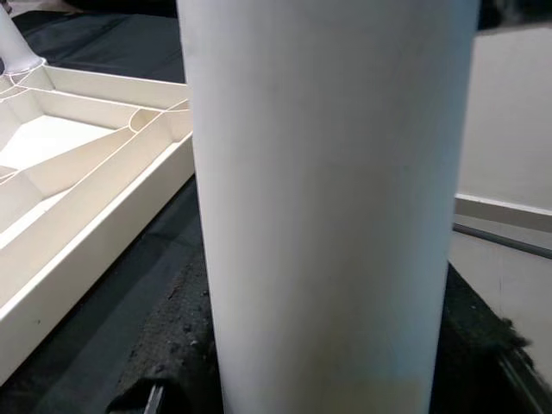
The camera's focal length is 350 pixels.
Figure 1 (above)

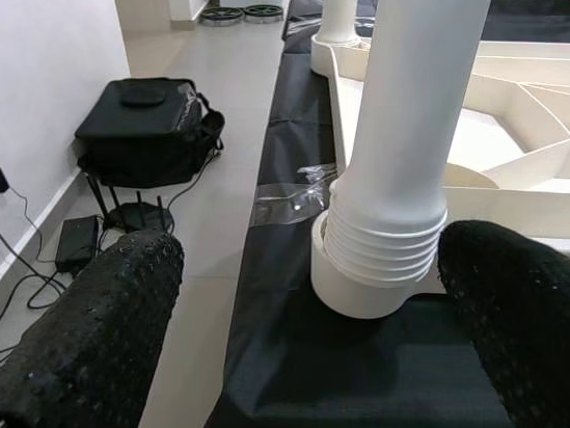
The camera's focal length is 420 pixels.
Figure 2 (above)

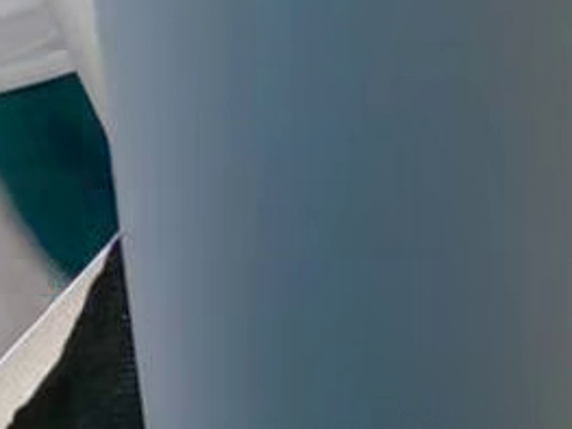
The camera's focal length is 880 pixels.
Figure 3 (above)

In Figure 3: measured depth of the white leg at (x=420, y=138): 0.049 m
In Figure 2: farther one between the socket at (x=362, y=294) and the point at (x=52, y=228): the point at (x=52, y=228)
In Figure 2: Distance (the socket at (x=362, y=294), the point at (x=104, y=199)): 1.254 m
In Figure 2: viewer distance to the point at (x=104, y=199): 1.300 m
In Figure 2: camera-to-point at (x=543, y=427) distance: 0.068 m
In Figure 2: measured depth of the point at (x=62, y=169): 1.242 m
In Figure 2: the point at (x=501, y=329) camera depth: 0.078 m
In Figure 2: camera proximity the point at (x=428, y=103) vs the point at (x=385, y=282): the point at (x=428, y=103)
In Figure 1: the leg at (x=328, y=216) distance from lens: 0.053 m
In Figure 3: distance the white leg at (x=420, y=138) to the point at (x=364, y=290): 0.010 m
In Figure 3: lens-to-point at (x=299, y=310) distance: 0.055 m
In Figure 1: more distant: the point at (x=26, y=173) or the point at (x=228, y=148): the point at (x=26, y=173)
